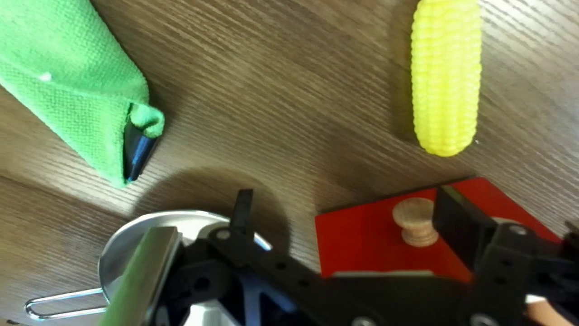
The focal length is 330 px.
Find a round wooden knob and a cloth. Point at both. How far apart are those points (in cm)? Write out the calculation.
Round wooden knob: pixel (414, 215), depth ≈ 18.7 cm
Cloth: pixel (68, 91), depth ≈ 18.5 cm
Offset in the image plane ≈ 20.6 cm
Depth offset = 18.7 − 18.5 = 0.2 cm
Distance = √(offset in the image plane² + depth offset²) = √(20.6² + 0.2²) = 20.6 cm
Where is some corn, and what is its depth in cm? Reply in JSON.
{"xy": [445, 86], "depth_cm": 16.4}
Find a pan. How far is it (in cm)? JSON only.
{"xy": [128, 239], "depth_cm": 23.4}
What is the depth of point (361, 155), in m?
0.22
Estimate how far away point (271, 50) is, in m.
0.19
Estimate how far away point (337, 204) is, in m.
0.24
